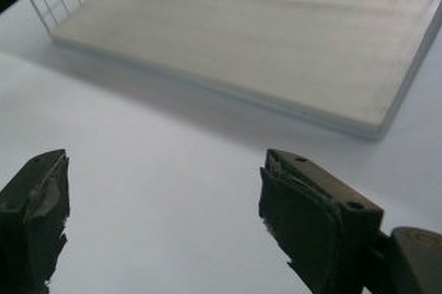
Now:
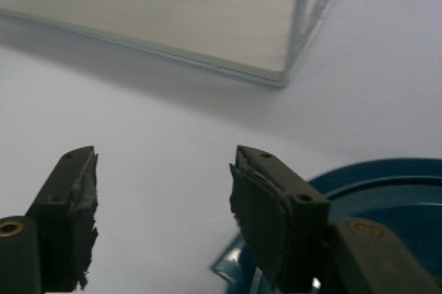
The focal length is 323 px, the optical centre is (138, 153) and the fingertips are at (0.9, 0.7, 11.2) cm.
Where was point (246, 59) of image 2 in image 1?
[337, 109]
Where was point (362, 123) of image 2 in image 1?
out of view
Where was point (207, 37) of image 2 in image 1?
[291, 82]
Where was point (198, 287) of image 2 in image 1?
out of view
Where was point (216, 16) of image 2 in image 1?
[299, 61]
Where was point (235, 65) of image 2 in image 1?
[324, 114]
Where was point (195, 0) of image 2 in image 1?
[275, 43]
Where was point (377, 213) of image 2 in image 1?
out of view
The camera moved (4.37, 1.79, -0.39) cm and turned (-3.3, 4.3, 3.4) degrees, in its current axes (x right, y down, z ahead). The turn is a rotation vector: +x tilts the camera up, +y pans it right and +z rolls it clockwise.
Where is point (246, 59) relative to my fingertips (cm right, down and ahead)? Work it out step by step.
Match in image 1: (337, 109)
Lens distortion: small
Without the rotation = (337, 109) rotated by (3.3, -4.3, -3.4) degrees = (303, 81)
Parallax in x = 303 − 246 = 57 px
Pixels from centre = 303 − 138 = 165 px
Depth = (focal length × move right − pixels from centre × move ahead) / parallax = (323 × 4.37 − 165 × (-0.39)) / 57 = (1411.51 − (-64.35)) / 57 = 1475.86 / 57 = 25.9 cm
Right of the camera = (x − centre x) × depth / focal length = (246 − 138) × 25.9 / 323 = 8.7 cm
Down from the camera = (y − centre y) × depth / focal length = (59 − 153) × 25.9 / 323 = -7.5 cm
Offset = (right, down, depth) − fingertips = (8.7, -7.5, 25.9) − (0.9, 0.7, 11.2) = (7.8, -8.2, 14.7) cm
If I closed now, would that point be between the fingertips? no
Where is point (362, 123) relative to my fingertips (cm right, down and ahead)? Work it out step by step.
Match in image 1: out of view, so can't triangulate
Depth ≈ 21.6 cm
Right of the camera ≈ 15.2 cm
Down from the camera ≈ -2.0 cm
Offset = (right, down, depth) − fingertips = (15.2, -2.0, 21.6) − (0.9, 0.7, 11.2) = (14.3, -2.7, 10.4) cm
If I closed now, would that point be between the fingertips? no
